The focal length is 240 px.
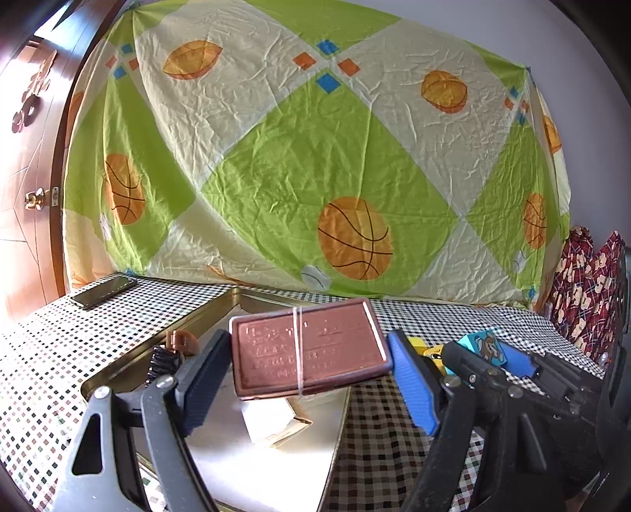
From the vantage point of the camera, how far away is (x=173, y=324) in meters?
0.231

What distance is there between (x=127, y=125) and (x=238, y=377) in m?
0.578

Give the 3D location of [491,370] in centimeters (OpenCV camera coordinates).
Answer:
(10.0, 5.6, 9.5)

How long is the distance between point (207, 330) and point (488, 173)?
25.35 inches

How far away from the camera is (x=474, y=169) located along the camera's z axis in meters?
0.409

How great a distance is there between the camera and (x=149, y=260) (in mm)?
434

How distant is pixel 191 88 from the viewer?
0.340 meters

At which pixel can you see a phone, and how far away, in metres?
[105,292], 0.347 metres

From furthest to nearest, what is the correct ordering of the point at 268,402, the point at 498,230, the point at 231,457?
the point at 498,230
the point at 268,402
the point at 231,457

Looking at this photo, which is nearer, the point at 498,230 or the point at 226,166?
the point at 226,166

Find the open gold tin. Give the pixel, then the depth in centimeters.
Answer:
[118, 374], 15.1 centimeters

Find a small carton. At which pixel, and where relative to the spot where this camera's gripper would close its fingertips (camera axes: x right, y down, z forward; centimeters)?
[276,423], offset (-2.3, 8.0, 2.1)

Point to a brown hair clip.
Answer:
(180,341)

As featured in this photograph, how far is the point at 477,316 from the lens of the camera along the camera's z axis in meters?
0.441

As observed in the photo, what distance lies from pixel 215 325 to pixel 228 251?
19.1 cm

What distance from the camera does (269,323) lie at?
11.2 cm

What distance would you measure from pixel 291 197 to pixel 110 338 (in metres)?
0.378

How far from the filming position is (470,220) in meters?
0.440

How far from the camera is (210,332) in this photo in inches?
11.75

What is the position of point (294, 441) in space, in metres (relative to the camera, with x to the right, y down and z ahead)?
(-0.012, 0.141, 0.161)

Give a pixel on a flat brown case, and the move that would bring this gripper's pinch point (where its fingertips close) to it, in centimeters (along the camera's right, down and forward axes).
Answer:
(308, 351), offset (0.0, 0.2, -2.7)

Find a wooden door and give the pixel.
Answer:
(24, 177)

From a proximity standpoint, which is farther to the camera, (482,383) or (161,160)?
(161,160)
